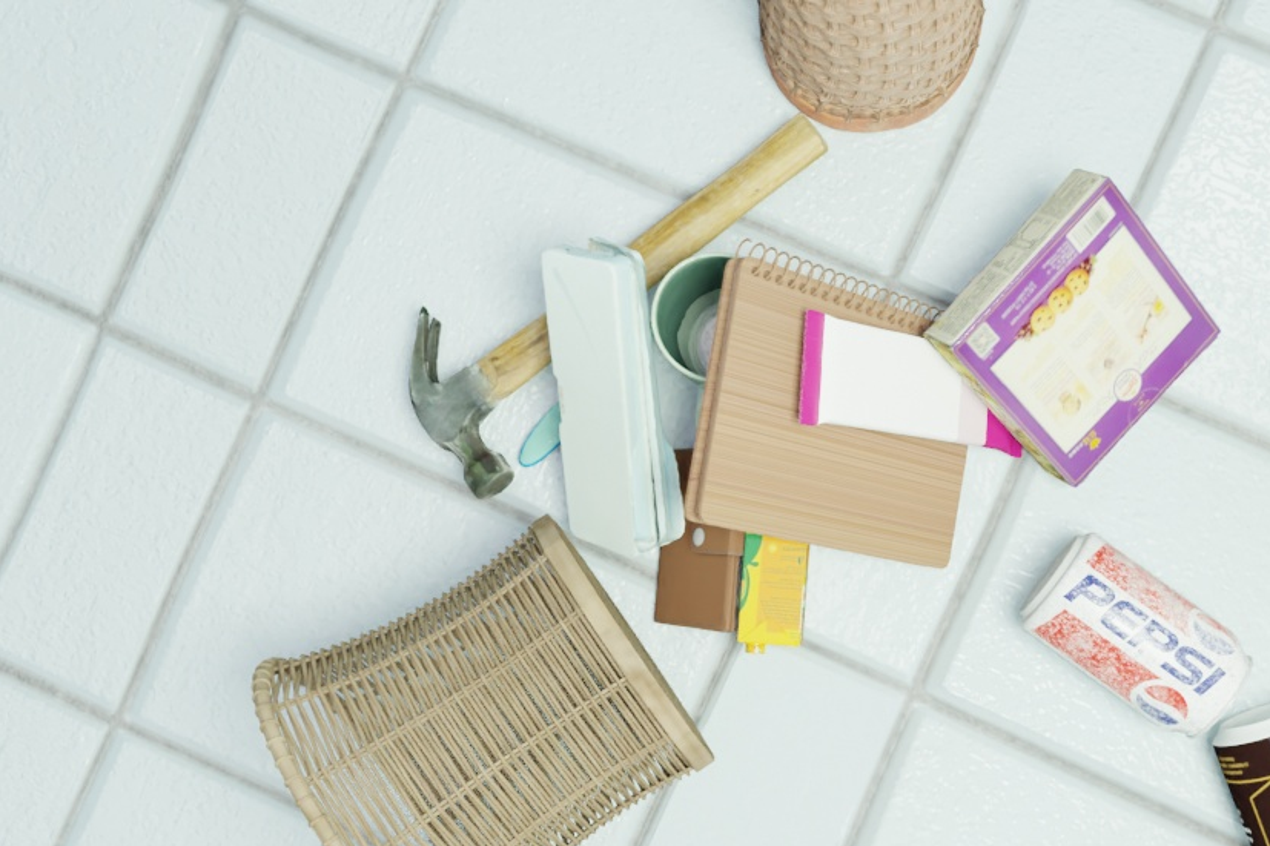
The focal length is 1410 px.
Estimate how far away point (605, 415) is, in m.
0.86
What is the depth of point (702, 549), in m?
0.93
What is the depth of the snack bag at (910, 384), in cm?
89.7
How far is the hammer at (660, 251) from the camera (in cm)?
95.1
